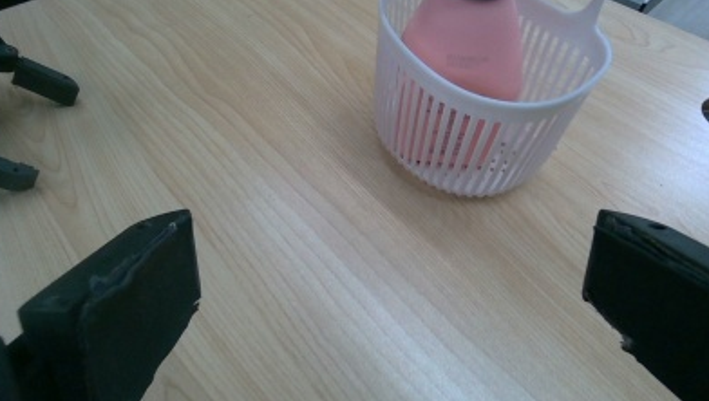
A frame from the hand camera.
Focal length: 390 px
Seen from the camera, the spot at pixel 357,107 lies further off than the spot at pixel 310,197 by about 4.8 cm.
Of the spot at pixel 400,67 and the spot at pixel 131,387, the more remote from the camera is the spot at pixel 400,67.
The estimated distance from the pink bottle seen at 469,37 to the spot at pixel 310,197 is 13.5 cm.
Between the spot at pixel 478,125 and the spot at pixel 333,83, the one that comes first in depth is the spot at pixel 478,125.
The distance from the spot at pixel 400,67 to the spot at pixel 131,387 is 18.3 cm.
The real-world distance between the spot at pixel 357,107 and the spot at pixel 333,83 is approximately 3.5 cm.
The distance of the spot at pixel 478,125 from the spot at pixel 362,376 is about 13.8 cm.
